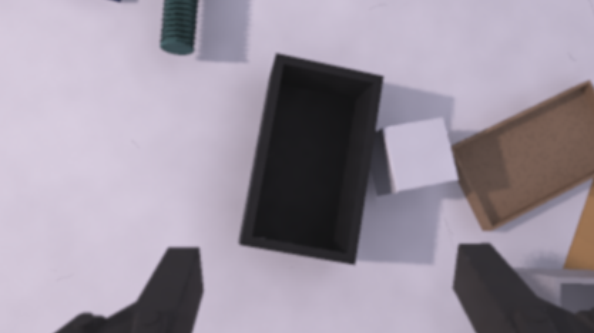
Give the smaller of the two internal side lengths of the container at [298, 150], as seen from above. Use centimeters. 5
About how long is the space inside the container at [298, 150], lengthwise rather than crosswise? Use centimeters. 9
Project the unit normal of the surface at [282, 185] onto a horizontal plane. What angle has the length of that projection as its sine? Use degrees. 0
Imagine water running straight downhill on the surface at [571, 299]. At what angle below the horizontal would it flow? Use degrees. 0
